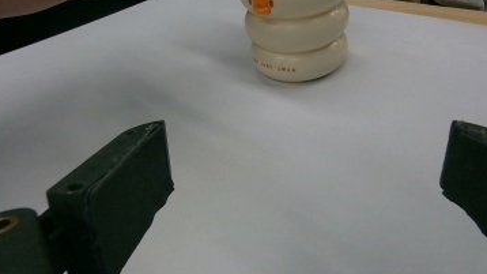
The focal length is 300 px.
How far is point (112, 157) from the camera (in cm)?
6.6
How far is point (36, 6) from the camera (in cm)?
24.5
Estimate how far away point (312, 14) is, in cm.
25.3
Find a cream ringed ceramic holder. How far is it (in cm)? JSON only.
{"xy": [297, 10], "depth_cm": 24.6}
